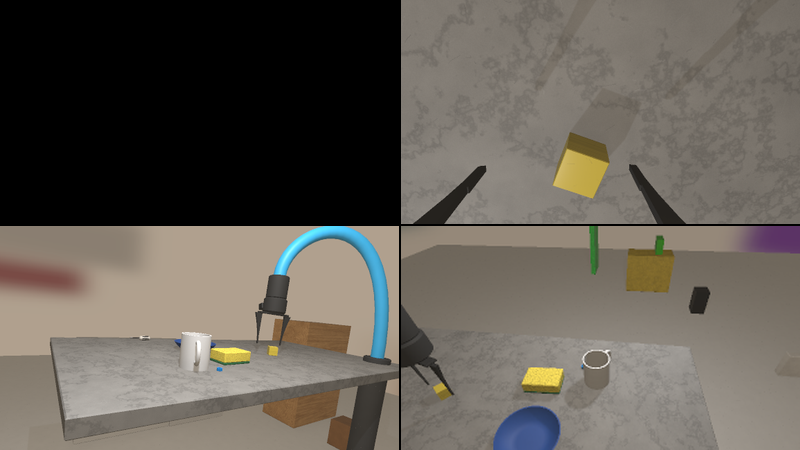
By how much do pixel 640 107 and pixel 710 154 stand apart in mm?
72

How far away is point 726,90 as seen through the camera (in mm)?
169

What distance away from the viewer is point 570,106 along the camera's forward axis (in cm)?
16.3

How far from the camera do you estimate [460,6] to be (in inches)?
5.48

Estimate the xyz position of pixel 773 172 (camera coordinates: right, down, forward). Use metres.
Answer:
(0.143, 0.051, 0.192)

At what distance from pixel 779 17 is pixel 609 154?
0.151 m

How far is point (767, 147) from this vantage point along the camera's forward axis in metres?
0.185

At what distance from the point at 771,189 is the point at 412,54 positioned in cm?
30.5

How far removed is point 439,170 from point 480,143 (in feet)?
0.150

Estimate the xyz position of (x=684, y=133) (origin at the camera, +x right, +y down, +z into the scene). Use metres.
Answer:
(0.066, 0.017, 0.176)

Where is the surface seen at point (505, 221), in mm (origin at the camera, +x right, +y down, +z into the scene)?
(-87, 100, 188)

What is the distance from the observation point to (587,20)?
0.486 feet

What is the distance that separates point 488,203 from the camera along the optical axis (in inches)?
7.15

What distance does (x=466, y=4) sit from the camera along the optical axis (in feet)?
0.457

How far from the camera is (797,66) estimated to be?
0.168 m

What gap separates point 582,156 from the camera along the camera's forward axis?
142 millimetres
